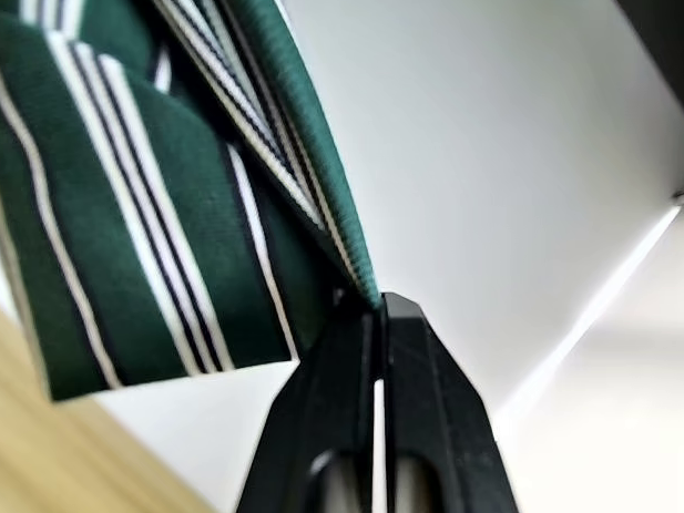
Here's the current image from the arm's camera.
[INFO] sensor-to-point at (x=330, y=150) distance: 7.8cm
[INFO] the point at (x=289, y=86) distance to camera: 7.5cm
[INFO] real distance the point at (x=151, y=257) to the point at (x=471, y=406): 8.4cm
[INFO] the point at (x=471, y=406) depth value: 5.9cm
[INFO] the point at (x=258, y=12) z distance from camera: 7.4cm
[INFO] the point at (x=296, y=349) depth: 9.1cm
[INFO] the point at (x=151, y=257) depth: 8.9cm
